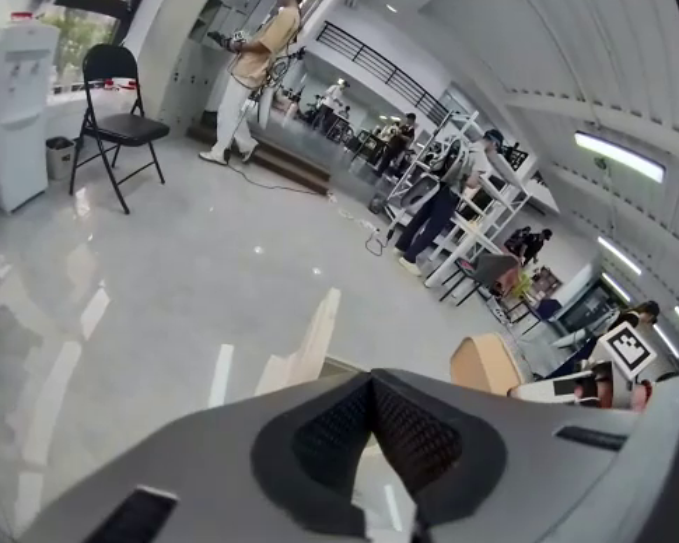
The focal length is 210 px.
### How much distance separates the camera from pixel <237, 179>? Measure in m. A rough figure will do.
~1.70m

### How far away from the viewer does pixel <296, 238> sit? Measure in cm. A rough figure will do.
~151cm

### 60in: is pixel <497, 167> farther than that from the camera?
yes

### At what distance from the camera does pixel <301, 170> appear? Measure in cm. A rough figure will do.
~243cm

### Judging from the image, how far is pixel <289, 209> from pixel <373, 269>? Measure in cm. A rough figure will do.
~88cm

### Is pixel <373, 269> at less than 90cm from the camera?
no

